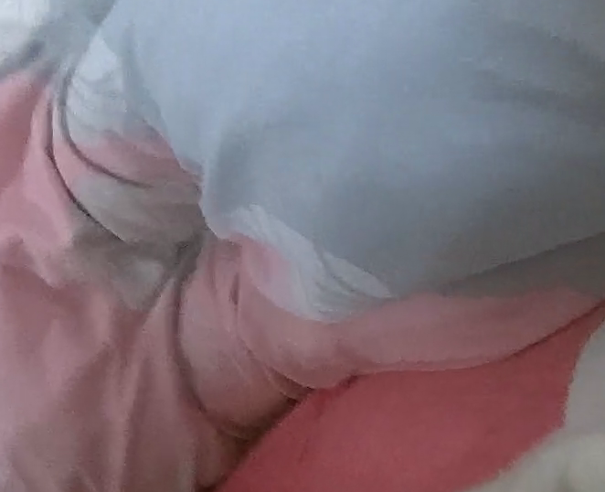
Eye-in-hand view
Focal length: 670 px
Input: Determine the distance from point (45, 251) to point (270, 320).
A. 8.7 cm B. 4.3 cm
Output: A
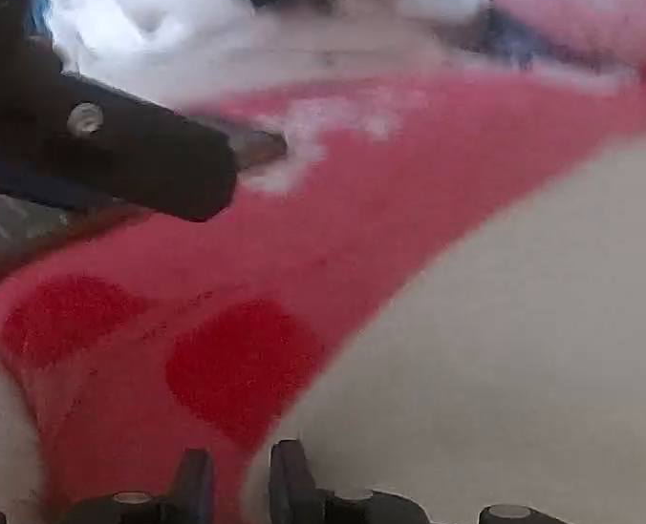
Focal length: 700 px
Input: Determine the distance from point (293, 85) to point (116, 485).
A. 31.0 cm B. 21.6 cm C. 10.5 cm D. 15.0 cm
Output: A
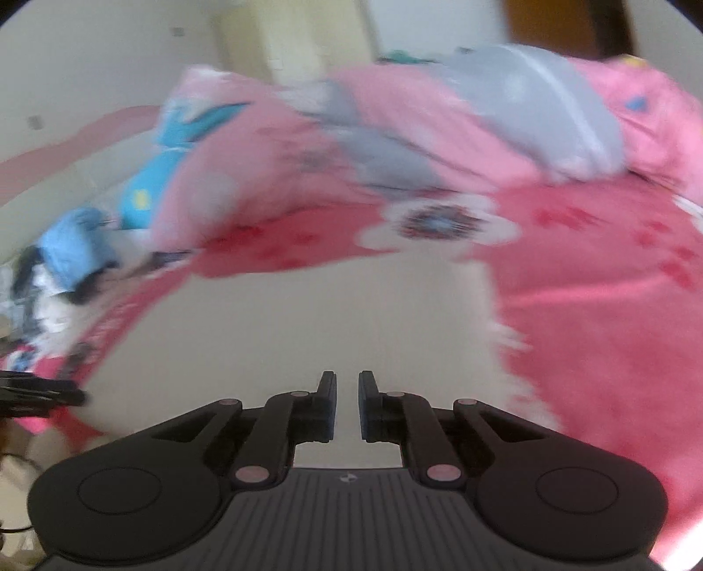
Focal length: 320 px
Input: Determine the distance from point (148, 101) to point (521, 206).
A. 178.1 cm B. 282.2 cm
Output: A
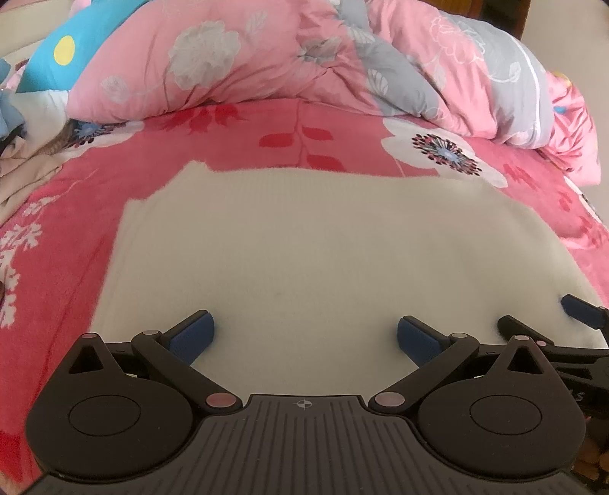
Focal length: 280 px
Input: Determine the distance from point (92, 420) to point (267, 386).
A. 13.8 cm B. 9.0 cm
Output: B
